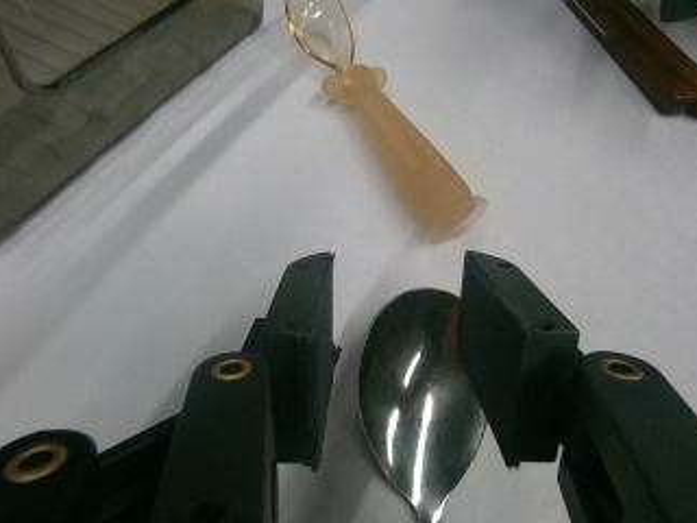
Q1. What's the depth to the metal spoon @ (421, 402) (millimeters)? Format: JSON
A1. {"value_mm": 101}

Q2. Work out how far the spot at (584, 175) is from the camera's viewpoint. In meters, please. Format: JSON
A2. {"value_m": 0.190}

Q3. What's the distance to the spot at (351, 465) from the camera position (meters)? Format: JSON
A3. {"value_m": 0.110}

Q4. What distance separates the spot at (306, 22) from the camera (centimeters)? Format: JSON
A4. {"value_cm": 21.6}

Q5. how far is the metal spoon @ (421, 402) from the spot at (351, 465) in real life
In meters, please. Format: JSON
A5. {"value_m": 0.024}

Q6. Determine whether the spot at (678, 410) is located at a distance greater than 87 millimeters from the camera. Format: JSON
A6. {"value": false}

